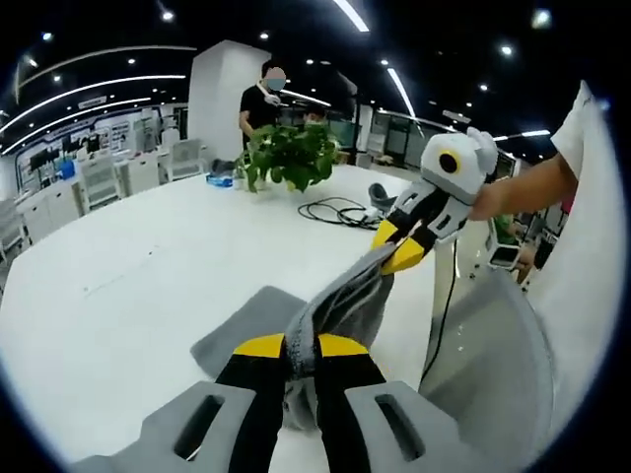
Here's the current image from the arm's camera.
Compute the norm of the vector from the person at 264,99 to the white table at 138,266. -> 155.9 centimetres
How far is it from the surface at 264,352 over to the surface at 177,262? -> 41.1 centimetres
Can you measure the grey towel at 340,305 to the potted plant at 288,156? -> 62.2 centimetres
At what distance from the camera does the grey towel at 340,305 appear? -> 14.9 centimetres
Quick one: the white table at 138,266 or the person at 264,99, which is farther out from the camera? -> the person
What is the direct line distance between the surface at 165,111 and the surface at 178,118? -> 51.2 centimetres
What depth does the camera see the potted plant at 288,156 at? -> 66.6 centimetres
